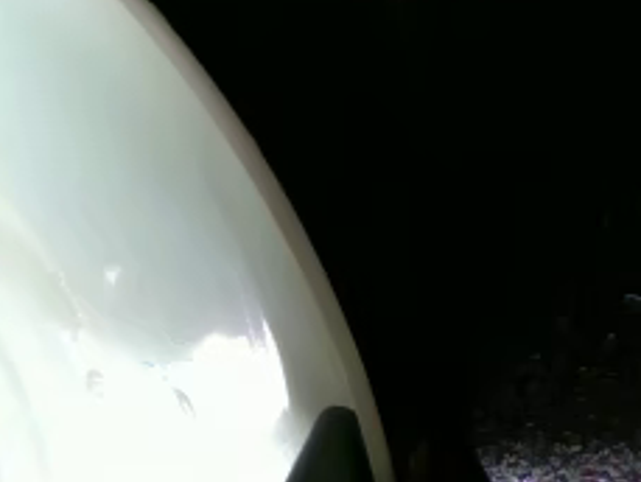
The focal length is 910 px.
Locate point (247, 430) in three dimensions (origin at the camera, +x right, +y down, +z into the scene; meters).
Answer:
(-0.008, 0.020, 0.102)

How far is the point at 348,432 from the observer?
0.089m

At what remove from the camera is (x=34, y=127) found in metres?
0.096

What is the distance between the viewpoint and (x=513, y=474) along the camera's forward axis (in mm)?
104

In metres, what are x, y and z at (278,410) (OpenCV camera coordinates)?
(-0.004, 0.018, 0.100)

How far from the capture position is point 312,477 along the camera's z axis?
0.079 meters

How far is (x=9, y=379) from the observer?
0.108m

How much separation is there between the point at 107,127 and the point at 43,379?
0.032 metres

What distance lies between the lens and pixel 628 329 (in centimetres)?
9.5

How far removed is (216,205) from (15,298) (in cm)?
2.8

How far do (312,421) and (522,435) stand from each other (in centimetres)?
2.4

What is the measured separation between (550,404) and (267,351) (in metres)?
0.031

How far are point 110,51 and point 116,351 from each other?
0.110ft

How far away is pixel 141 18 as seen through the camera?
0.292 feet

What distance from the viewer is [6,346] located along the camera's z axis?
0.351 ft

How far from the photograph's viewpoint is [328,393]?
9.6 cm

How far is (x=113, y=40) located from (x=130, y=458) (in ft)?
0.158

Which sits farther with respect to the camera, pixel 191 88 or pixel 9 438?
pixel 9 438

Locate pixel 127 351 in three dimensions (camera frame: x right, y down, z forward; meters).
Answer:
(-0.021, 0.012, 0.103)
